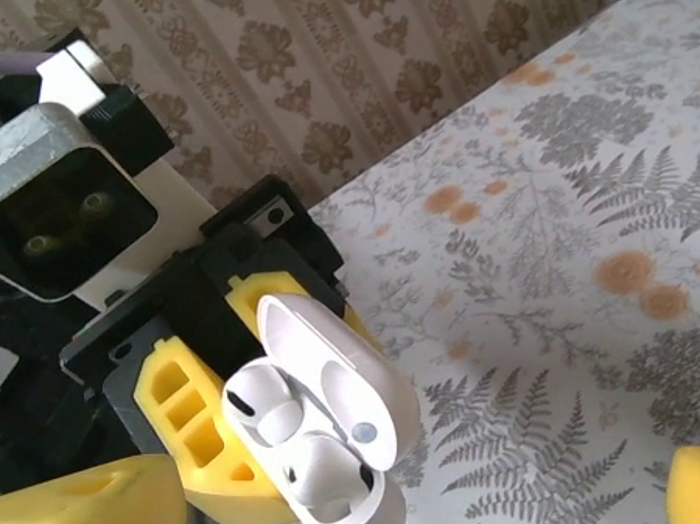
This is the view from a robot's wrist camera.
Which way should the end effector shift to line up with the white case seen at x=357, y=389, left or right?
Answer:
Left.
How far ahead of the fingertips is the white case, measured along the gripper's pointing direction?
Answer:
Approximately 4.0 cm.
